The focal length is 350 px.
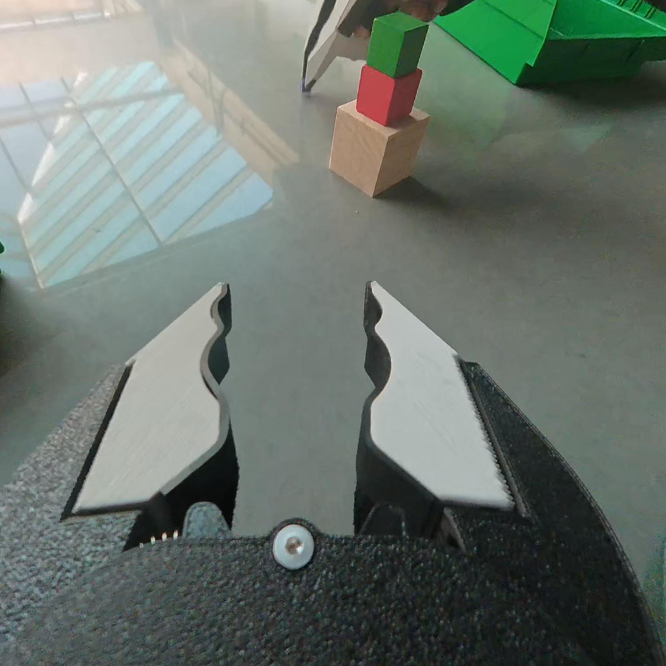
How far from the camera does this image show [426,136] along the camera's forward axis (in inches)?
13.88

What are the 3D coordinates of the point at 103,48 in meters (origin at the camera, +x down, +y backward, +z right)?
(-0.329, -0.377, -0.267)

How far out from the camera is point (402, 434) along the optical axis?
0.250 ft

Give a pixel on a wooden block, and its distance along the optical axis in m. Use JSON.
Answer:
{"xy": [377, 148], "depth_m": 0.259}

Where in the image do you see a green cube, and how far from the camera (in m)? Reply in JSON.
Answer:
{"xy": [397, 44], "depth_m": 0.217}

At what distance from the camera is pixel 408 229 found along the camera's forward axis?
0.273m

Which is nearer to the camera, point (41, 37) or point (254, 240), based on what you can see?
point (254, 240)

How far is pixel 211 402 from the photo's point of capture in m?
0.079

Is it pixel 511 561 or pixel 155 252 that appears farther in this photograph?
pixel 155 252

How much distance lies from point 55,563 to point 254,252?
21.0 cm

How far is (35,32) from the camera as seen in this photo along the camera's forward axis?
1.240ft

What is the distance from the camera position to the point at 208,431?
0.073m

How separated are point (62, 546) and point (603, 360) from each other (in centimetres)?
27.1

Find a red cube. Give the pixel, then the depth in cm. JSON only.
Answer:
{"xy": [387, 94], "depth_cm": 23.8}

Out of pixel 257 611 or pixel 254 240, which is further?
pixel 254 240

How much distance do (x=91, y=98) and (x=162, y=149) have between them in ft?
0.380

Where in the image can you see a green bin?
(593, 34)

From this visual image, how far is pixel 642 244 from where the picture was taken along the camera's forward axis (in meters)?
0.298

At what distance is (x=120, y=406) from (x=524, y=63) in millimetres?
543

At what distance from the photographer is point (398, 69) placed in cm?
22.6

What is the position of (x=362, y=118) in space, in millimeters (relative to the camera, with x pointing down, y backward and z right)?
(-157, -256, 20)
